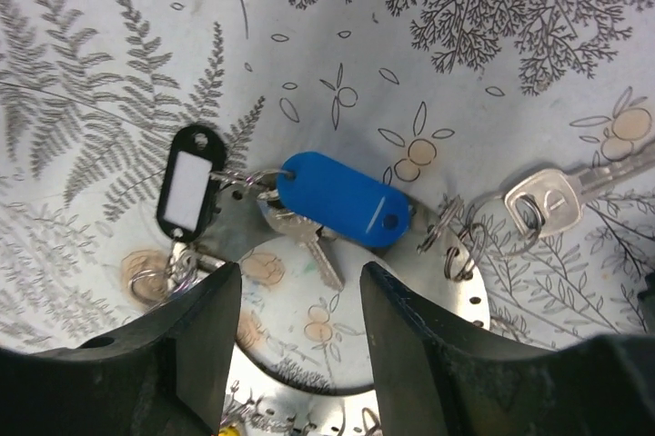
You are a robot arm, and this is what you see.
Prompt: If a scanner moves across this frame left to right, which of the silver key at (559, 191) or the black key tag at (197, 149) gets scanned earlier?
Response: the black key tag

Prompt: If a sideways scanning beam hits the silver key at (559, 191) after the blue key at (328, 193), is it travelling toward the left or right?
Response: right

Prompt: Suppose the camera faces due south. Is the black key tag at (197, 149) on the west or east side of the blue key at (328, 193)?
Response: east

